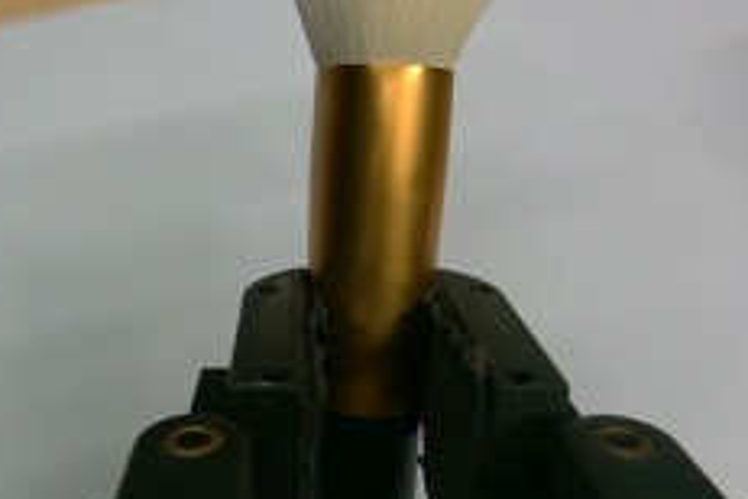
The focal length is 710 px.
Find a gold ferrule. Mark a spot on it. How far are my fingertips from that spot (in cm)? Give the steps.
Where the fingertips would meet: at (361, 355), depth ~ 11.4 cm
Gold ferrule: at (383, 105), depth ~ 7.6 cm
Forward = object depth - fingertip depth = 7.6 - 11.4 = -3.8 cm
Right of the fingertips ~ -0.1 cm
Down from the fingertips ~ -2.9 cm
Total distance = sqrt(forward**2 + right**2 + down**2) = sqrt((-3.8)**2 + (-0.1)**2 + (-2.9)**2) = 4.8 cm
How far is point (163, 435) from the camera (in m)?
0.072
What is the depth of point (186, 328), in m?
0.205
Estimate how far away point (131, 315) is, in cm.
20.6
